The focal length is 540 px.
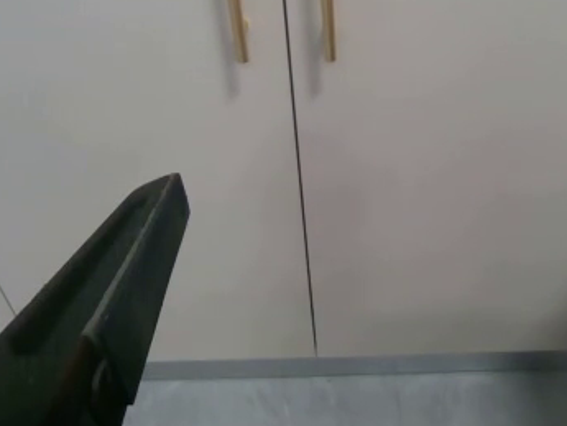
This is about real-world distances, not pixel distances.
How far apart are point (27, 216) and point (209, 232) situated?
0.206 meters

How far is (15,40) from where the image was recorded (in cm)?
52.0

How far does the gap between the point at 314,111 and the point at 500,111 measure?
188mm

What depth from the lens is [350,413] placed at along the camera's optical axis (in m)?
0.782

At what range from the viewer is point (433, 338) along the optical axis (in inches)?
28.15

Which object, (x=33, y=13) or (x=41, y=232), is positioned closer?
(x=33, y=13)

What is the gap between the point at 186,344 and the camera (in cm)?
75.5

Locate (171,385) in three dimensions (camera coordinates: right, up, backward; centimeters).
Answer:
(-17.3, -27.0, -85.8)

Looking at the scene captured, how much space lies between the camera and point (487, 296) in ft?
2.175

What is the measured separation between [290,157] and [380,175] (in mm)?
99

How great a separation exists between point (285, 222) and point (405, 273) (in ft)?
0.542

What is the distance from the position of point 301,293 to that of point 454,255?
7.79 inches

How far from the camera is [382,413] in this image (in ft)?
2.546

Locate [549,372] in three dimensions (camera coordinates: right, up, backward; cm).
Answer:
(41.5, -24.9, -78.5)

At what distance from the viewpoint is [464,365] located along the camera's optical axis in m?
0.799

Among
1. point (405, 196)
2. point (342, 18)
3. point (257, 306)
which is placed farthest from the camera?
point (257, 306)

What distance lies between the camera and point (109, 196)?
0.615 meters

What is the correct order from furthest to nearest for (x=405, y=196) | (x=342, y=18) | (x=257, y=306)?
(x=257, y=306), (x=405, y=196), (x=342, y=18)

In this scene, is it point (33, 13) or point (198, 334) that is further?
point (198, 334)

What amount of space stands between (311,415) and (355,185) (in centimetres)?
39.3

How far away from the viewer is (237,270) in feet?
2.186

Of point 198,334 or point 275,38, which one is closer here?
point 275,38

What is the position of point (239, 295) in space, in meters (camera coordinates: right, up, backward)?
(-0.055, -0.104, -0.691)
